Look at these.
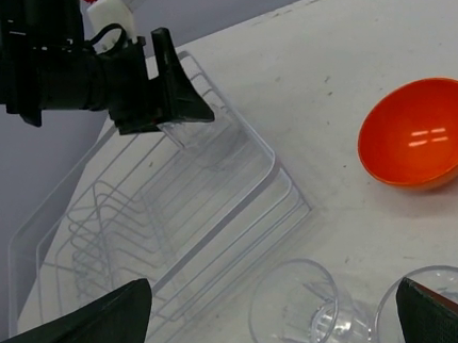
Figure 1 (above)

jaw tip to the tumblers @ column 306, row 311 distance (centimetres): 28.8
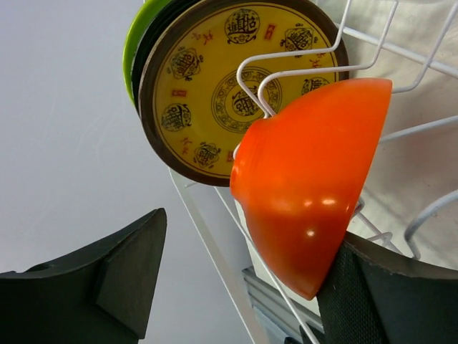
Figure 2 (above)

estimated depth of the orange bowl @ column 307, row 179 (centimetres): 9.4
